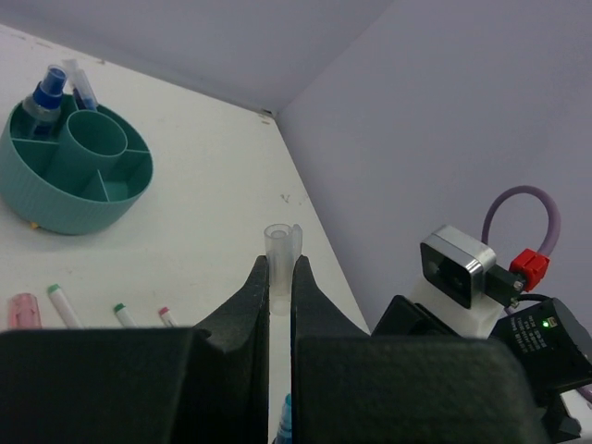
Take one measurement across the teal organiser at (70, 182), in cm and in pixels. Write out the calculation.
Real size ≈ 13.9 cm
Edge pixels: (51, 230), (91, 111)
Apparent size = √((91 - 51)² + (230 - 111)²) = 126 px
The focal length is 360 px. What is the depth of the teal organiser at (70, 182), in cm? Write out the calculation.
Distance from the camera = focal length × real size / apparent size = 360 × 13.9 / 126 = 39.7 cm
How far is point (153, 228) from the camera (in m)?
0.52
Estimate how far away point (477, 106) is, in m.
0.71
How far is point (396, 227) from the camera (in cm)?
80.6
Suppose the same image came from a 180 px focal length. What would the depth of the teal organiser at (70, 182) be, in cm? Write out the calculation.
Distance from the camera = focal length × real size / apparent size = 180 × 13.9 / 126 = 19.9 cm
